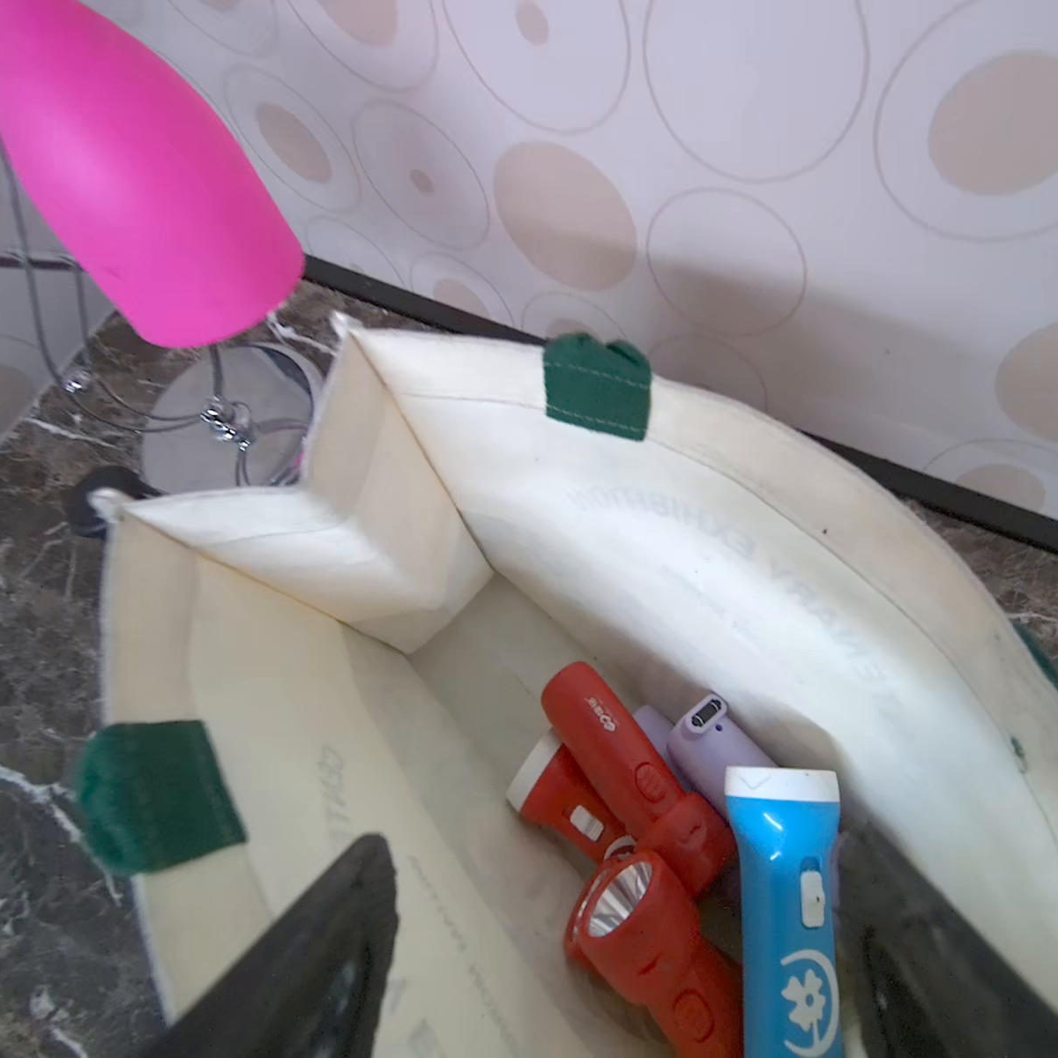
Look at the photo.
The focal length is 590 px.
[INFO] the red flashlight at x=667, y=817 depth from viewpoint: 28.1 cm
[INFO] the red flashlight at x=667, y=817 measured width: 3.4 cm
